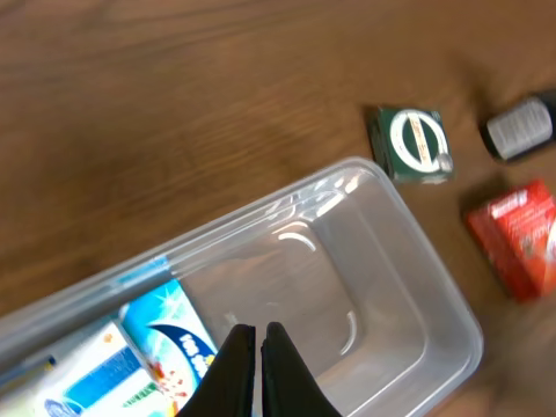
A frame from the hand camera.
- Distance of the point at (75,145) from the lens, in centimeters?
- approx. 27.1 centimeters
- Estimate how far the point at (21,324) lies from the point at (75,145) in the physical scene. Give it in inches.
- approx. 5.1 inches
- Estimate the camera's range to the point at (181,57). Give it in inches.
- approx. 12.5 inches
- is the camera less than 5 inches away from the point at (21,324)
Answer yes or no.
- no
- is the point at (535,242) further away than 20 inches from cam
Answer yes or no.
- no
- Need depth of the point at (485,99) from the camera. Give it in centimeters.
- approx. 40.9 centimeters
